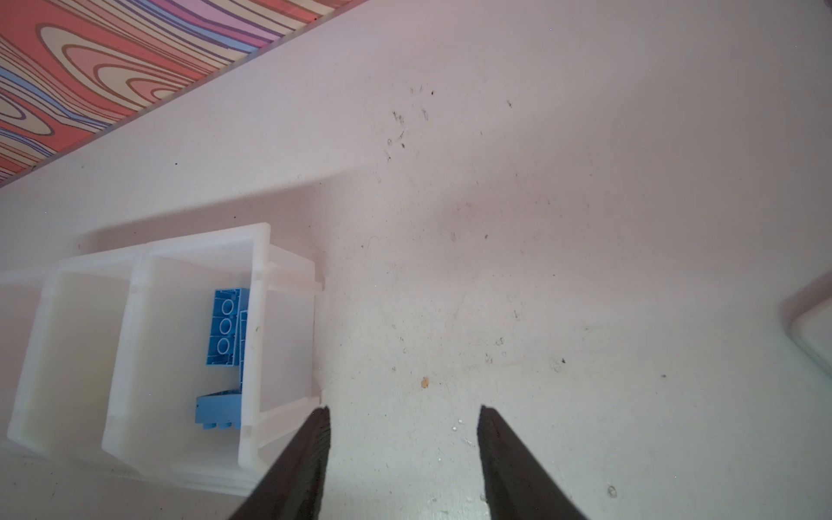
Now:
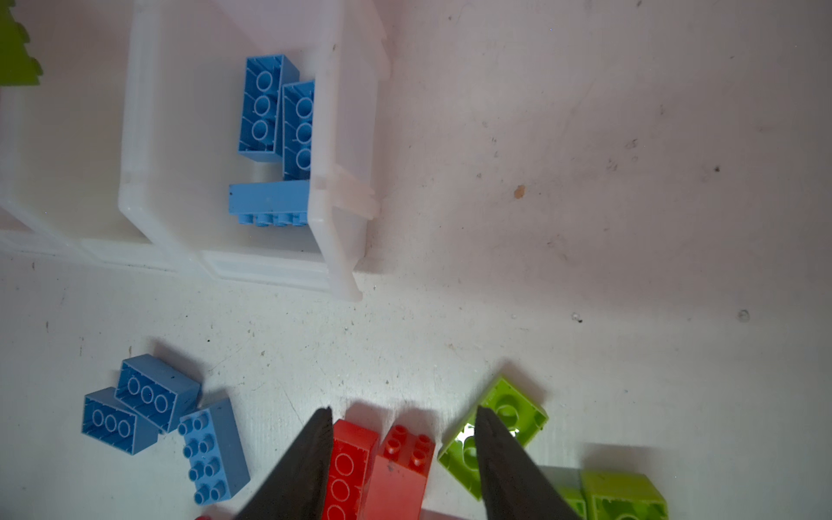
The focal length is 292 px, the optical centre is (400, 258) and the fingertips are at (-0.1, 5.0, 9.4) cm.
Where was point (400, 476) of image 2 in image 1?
out of view
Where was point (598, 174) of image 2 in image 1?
[480, 366]
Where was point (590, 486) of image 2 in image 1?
out of view
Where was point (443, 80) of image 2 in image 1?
[361, 292]
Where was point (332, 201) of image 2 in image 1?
[257, 445]
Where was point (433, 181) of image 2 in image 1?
[360, 374]
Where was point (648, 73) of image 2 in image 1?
[501, 287]
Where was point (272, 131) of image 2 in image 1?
[232, 347]
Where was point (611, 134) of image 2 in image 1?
[484, 334]
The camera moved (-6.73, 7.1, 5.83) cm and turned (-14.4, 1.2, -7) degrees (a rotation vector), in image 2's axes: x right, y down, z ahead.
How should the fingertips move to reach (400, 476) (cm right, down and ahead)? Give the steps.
Match in image 1: out of view, so can't triangulate
Estimated depth ≈ 16.7 cm
Right of the camera ≈ 0.1 cm
Down from the camera ≈ 11.7 cm
Offset = (right, down, depth) - fingertips = (0.1, 11.7, 16.7) - (-0.1, 5.0, 9.4) = (0.2, 6.7, 7.3) cm
Between the fingers? no
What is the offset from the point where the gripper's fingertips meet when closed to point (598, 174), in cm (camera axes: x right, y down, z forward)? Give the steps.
Match in image 1: (480, 366)
Lens distortion: small
Without the rotation = (480, 366) rotated by (14.4, -1.2, 7) degrees = (460, 296)
Disparity in x = 460 - 598 = -138 px
Pixels from centre = 460 - 400 = 60 px
Depth = (focal length × move right - pixels from centre × move ahead) / disparity = (292 × (-6.73) - 60 × 5.83) / (-138) = (-1965.16 - 349.8) / (-138) = -2314.96 / (-138) = 16.8 cm
Right of the camera ≈ 11.5 cm
Down from the camera ≈ -4.5 cm
Offset = (right, down, depth) - fingertips = (11.5, -4.5, 16.8) - (-0.1, 5.0, 9.4) = (11.6, -9.5, 7.4) cm
Between the fingers? no
